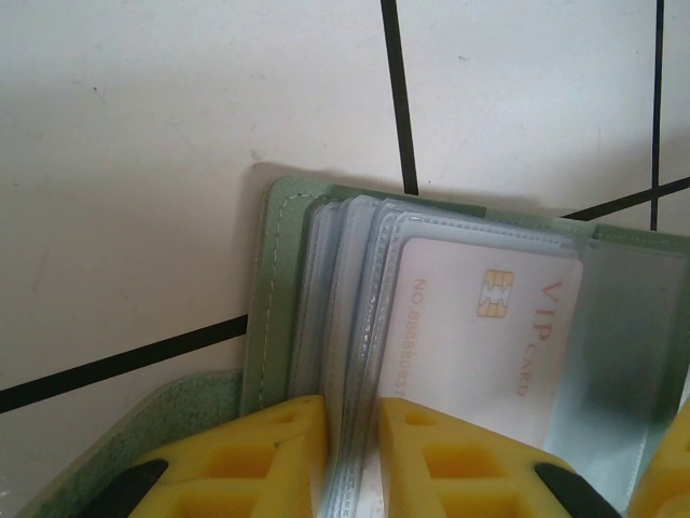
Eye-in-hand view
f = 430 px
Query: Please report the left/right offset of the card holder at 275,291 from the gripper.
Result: 1.5 centimetres to the left.
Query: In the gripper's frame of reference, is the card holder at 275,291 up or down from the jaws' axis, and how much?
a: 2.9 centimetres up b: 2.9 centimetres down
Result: a
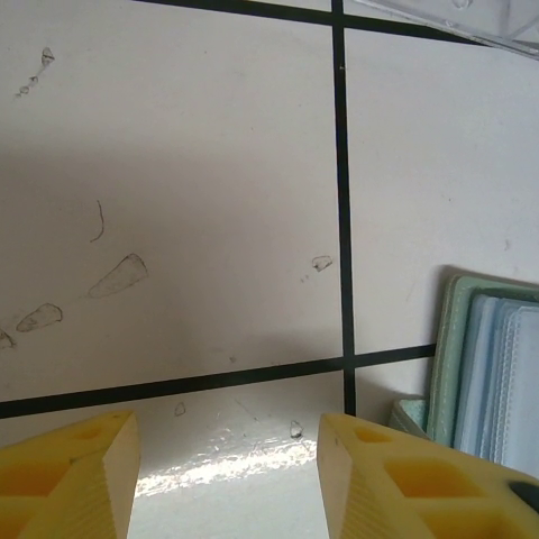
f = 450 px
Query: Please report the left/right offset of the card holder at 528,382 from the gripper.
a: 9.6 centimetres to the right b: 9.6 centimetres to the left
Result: a
